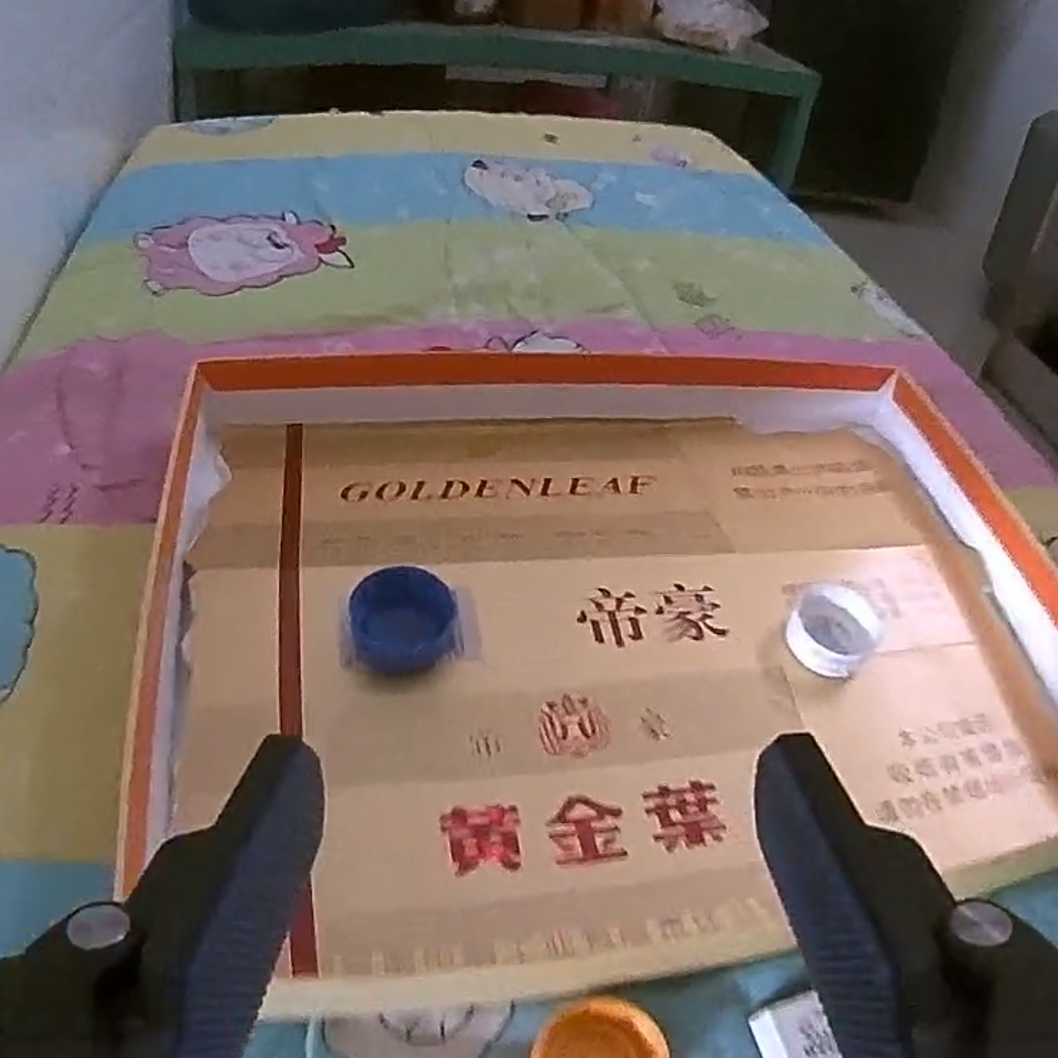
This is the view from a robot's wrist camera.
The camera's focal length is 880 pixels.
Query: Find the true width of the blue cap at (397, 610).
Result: Approximately 0.031 meters
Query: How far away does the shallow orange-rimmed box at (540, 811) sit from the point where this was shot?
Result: Approximately 0.222 meters
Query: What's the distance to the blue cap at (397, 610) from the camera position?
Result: Approximately 0.250 meters
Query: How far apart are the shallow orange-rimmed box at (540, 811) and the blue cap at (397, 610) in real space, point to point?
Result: Approximately 0.071 meters
